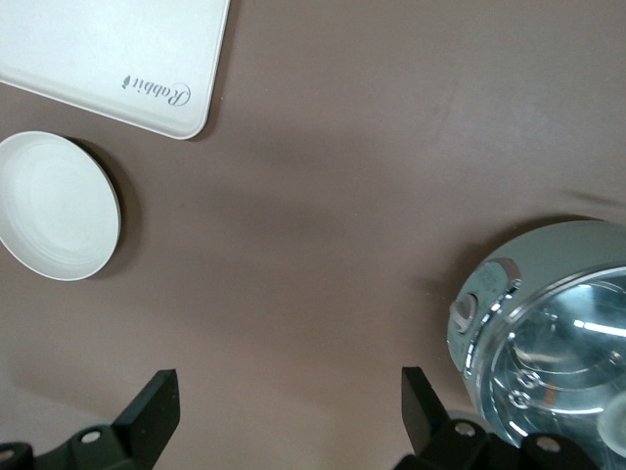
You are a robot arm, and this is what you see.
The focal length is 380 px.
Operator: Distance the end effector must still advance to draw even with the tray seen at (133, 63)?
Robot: The tray seen at (133, 63): 0.307m.
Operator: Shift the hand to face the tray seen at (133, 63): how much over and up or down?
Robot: Go 0.200m to the left and 0.229m up.
